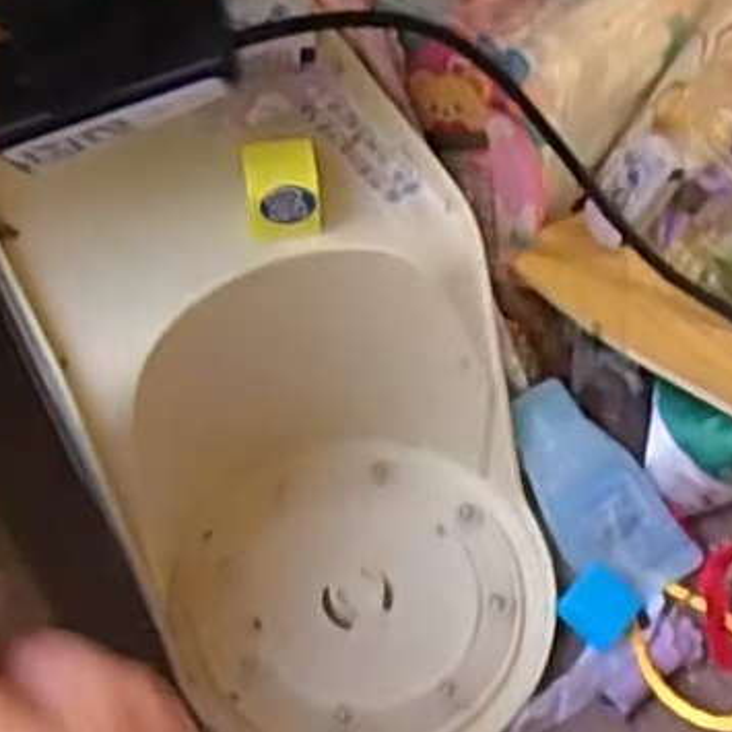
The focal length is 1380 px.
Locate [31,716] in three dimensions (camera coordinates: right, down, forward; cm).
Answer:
(-5.9, 6.2, 24.6)

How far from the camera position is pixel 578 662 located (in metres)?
0.43

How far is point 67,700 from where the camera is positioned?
257 millimetres

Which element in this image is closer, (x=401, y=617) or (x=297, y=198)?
(x=297, y=198)

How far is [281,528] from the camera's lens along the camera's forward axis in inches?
18.10

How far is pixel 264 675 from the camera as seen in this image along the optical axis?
1.406 ft

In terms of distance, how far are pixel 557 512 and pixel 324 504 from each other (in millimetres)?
78

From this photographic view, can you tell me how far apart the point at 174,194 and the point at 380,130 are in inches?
2.60

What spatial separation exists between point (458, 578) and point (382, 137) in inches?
5.71

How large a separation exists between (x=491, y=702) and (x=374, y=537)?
0.07 metres

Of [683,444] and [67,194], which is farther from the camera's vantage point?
[683,444]

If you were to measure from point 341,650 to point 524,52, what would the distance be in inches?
8.11

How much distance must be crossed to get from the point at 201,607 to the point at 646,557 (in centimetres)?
14.3

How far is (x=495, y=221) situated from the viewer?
46.3cm

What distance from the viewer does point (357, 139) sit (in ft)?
1.38

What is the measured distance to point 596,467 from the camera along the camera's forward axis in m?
0.45

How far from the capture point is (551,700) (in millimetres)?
425

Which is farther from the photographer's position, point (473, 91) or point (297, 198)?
point (473, 91)

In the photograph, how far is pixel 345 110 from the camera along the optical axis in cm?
42.7

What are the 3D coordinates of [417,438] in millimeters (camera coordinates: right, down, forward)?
(18, 24, 473)

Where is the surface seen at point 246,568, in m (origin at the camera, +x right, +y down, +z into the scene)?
(-0.039, 0.065, 0.453)
